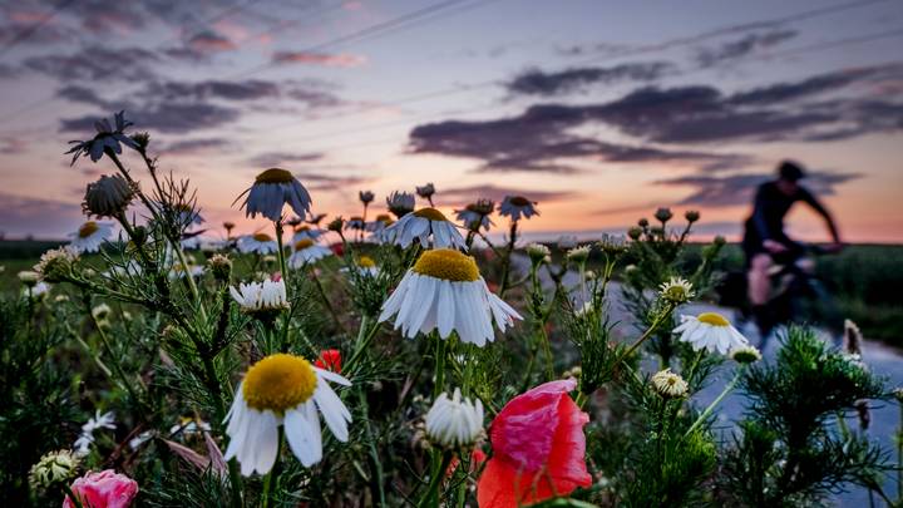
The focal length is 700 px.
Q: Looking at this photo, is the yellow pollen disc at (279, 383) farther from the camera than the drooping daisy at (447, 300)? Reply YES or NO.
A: NO
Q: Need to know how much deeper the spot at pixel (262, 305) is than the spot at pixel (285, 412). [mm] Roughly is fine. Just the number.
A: 29
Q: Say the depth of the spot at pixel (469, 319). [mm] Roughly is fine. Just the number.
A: 146
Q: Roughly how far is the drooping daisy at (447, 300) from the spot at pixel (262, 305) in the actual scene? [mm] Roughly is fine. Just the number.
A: 39
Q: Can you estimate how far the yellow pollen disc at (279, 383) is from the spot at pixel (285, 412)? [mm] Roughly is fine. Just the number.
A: 5
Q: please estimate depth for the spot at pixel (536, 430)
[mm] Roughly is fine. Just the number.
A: 135
